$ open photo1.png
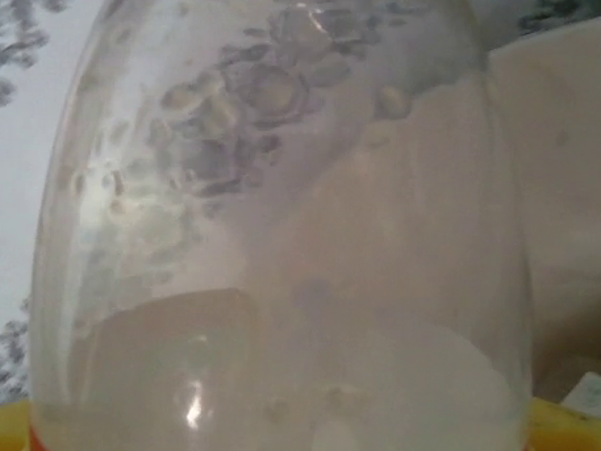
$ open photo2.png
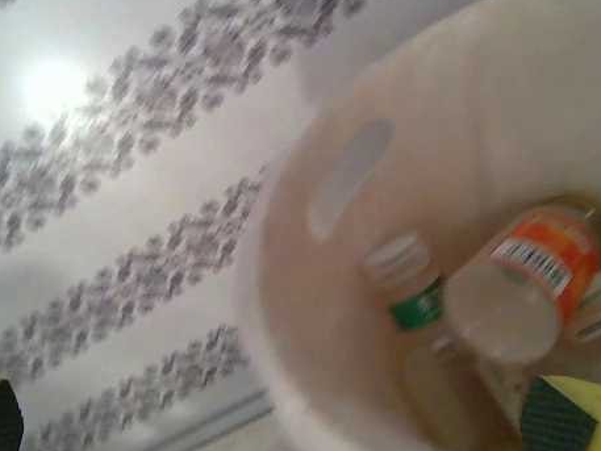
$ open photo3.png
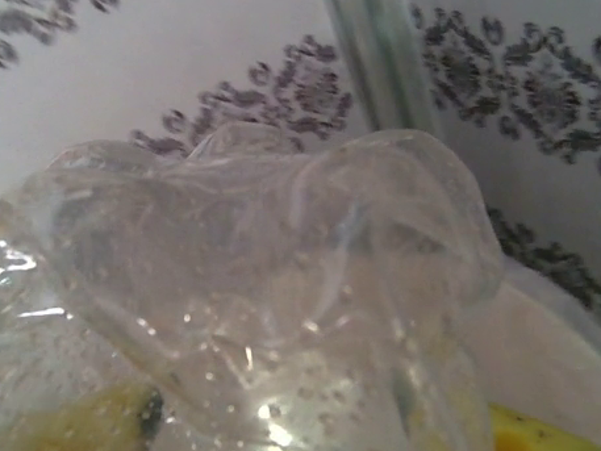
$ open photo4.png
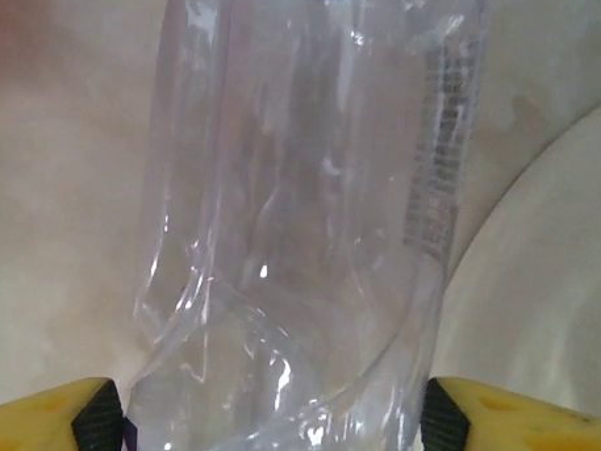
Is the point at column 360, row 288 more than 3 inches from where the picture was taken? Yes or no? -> Yes
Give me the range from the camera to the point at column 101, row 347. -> 4.6 inches
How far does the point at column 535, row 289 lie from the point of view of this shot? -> 4.7 inches
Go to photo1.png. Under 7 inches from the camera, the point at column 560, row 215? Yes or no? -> No
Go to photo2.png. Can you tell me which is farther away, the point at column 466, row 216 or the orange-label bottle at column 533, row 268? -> The point at column 466, row 216
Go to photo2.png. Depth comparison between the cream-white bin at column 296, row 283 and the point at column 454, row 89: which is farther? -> The point at column 454, row 89
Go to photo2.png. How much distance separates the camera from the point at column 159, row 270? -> 18.3 inches
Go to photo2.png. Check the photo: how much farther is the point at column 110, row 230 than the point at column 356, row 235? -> 3.9 inches
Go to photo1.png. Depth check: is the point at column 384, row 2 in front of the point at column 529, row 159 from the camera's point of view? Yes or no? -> No
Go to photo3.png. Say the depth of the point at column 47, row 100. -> 10.7 inches
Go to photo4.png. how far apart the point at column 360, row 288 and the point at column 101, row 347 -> 2.5 inches
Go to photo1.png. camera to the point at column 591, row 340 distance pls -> 12.4 inches
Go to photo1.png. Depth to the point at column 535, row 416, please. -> 3.0 inches
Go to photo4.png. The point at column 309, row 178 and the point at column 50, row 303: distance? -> 2.5 inches
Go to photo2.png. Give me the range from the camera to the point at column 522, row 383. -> 11.6 inches
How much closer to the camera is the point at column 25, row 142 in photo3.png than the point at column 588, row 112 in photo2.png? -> 1.8 inches
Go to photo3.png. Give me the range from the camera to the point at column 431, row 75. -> 12.2 inches
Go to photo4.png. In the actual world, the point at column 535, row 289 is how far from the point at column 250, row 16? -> 3.5 inches
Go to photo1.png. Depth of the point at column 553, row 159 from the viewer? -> 8.9 inches
